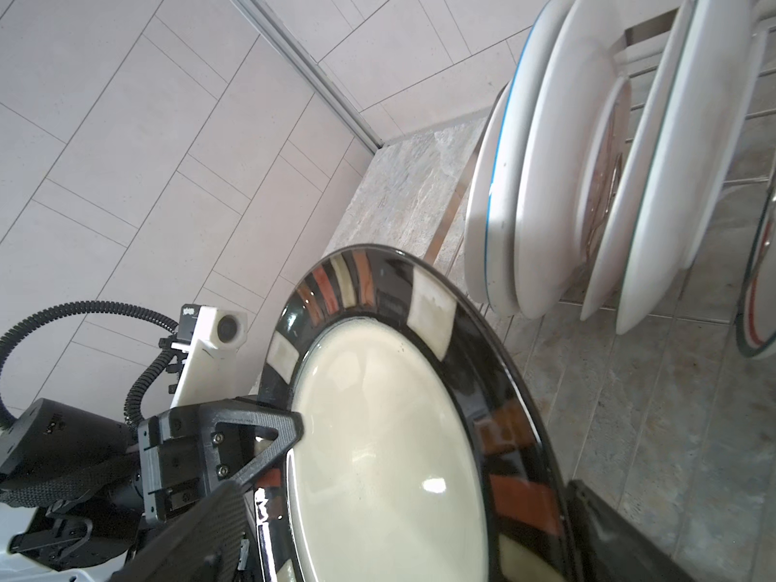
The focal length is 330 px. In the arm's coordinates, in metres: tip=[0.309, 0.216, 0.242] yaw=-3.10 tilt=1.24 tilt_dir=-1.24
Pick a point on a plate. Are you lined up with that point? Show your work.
Plate: pixel (583, 86)
Going straight down, the gripper lands at: (457, 517)
Gap right in the image ≈ 0.104 m
Gap up in the image ≈ 0.176 m
Image right, in the arm's axes = (cos(yaw), sin(yaw)) = (cos(-3.10), sin(-3.10)) = (-0.999, -0.042)
Image up, in the arm's axes = (-sin(yaw), cos(yaw)) = (0.042, -0.999)
Move = gap right × image right + gap up × image up = 0.104 × (-0.999, -0.042) + 0.176 × (0.042, -0.999) = (-0.097, -0.180) m
Target = tip + move = (0.309, 0.216) + (-0.097, -0.180) = (0.212, 0.036) m
Distance to move = √((-0.097)² + (-0.180)²) = 0.204 m
Lined up (within 0.02 m)? 0.204 ≥ 0.02, so no
